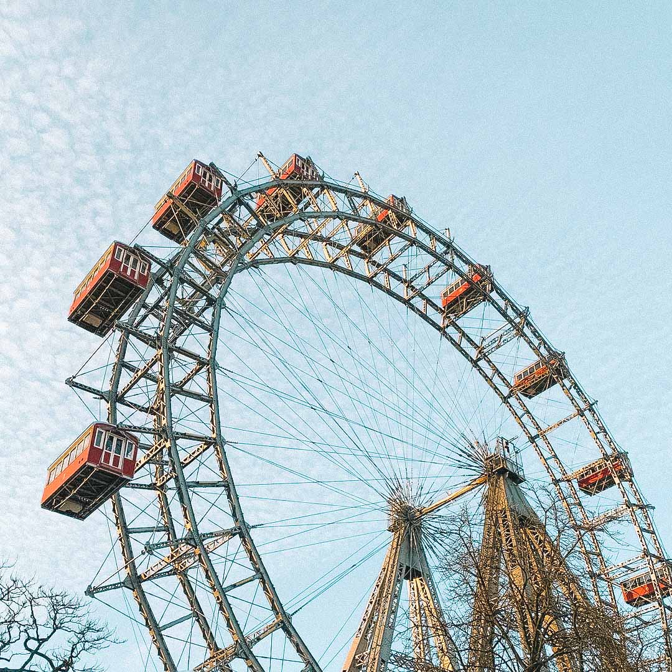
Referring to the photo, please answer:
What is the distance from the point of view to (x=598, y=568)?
24.4m

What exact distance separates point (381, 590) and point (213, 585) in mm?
5582

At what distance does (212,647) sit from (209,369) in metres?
7.00

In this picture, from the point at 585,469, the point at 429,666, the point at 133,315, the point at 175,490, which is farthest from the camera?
the point at 585,469

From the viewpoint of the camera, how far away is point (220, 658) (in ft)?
64.3

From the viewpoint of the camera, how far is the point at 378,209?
3144 centimetres

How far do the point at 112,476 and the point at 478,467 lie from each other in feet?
40.7

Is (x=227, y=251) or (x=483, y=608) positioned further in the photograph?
(x=227, y=251)

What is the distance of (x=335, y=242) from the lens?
97.2 ft

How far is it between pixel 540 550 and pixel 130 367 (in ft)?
38.5

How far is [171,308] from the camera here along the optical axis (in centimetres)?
2291

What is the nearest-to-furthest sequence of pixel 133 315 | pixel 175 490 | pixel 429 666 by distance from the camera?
pixel 429 666 < pixel 175 490 < pixel 133 315

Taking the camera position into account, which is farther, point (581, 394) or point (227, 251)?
point (581, 394)

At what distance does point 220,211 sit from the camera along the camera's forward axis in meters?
25.8

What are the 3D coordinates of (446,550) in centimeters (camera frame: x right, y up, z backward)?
(242, -471, -1917)

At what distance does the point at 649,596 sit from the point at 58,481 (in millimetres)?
23457

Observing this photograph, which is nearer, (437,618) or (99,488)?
(437,618)

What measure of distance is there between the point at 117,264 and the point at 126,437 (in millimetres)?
5679

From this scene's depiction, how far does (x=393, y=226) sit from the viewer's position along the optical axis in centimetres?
3153

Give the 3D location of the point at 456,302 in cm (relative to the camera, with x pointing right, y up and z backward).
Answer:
(478, 135, -3472)

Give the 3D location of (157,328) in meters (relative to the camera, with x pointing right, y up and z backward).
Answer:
(-4.85, 0.19, -23.73)

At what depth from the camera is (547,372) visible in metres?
36.4

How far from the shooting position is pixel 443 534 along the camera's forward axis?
24.0 meters
